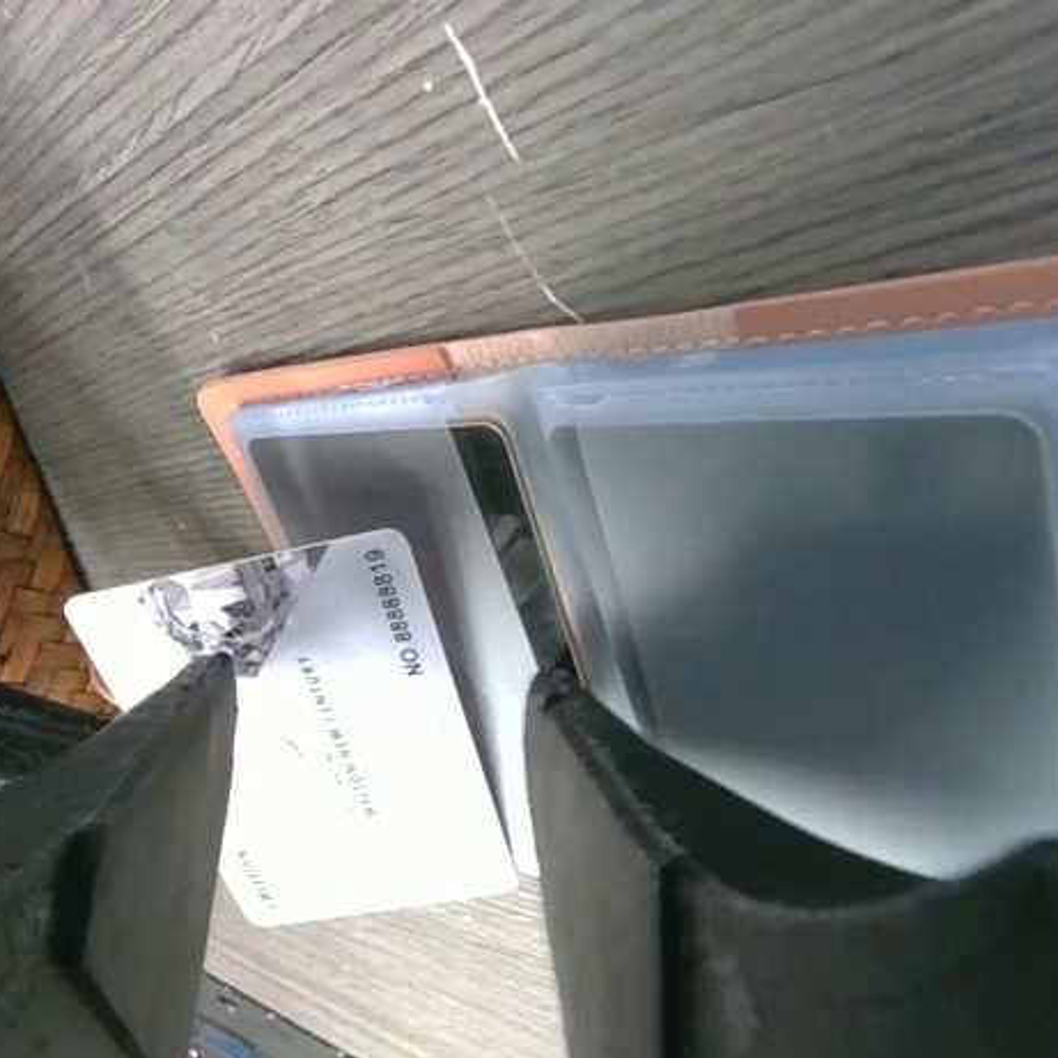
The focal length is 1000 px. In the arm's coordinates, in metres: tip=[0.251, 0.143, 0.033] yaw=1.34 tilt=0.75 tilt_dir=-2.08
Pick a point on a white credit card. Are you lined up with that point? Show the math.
White credit card: at (352, 712)
Spot straight below the gripper: (406, 659)
Offset right in the picture: about -0.006 m
Offset up in the picture: about -0.011 m
Picture right, in the arm's axes = (cos(yaw), sin(yaw)) = (cos(1.34), sin(1.34)) = (0.229, 0.973)
Picture up, in the arm's axes = (-sin(yaw), cos(yaw)) = (-0.973, 0.229)
Move = offset right * picture right + offset up * picture up = -0.006 * (0.229, 0.973) + (-0.011) * (-0.973, 0.229) = (0.009, -0.008) m
New position = tip + move = (0.251, 0.143) + (0.009, -0.008) = (0.260, 0.135) m
Length of the move = sqrt(0.009^2 + (-0.008)^2) = 0.012 m
Lined up (within 0.02 m)? 0.012 < 0.02, so yes
